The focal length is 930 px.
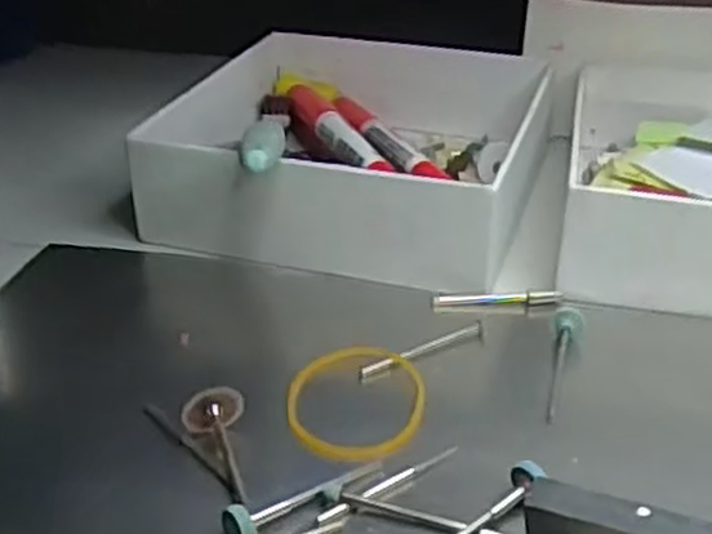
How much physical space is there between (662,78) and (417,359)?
0.199 metres

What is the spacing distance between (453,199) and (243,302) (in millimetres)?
88

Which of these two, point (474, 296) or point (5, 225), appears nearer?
point (474, 296)

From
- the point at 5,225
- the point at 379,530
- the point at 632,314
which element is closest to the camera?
the point at 379,530

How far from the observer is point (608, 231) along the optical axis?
29.7cm

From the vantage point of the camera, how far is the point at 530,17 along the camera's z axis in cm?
40.7

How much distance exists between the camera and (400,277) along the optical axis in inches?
12.38

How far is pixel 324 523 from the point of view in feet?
0.719

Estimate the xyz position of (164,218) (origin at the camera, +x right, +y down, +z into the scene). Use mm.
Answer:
(-68, -17, 335)

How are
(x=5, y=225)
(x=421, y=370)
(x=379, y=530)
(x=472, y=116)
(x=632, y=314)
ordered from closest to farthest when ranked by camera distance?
(x=379, y=530) < (x=421, y=370) < (x=632, y=314) < (x=5, y=225) < (x=472, y=116)

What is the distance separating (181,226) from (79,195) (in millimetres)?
76

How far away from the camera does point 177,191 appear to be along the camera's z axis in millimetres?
328

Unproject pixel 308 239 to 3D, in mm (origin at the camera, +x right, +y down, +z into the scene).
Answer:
(-16, -10, 322)

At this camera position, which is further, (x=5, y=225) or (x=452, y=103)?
(x=452, y=103)

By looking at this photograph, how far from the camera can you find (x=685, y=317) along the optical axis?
30.2 centimetres

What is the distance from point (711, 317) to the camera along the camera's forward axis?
29.9 cm

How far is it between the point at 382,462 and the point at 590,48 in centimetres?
23.8

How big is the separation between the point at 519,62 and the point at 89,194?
0.632 ft

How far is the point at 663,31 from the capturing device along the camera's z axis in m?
0.393

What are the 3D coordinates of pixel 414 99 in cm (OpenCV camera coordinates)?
(2.6, -7.5, 41.5)

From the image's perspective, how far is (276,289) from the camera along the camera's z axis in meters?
0.330

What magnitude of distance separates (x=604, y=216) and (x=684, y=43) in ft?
0.458
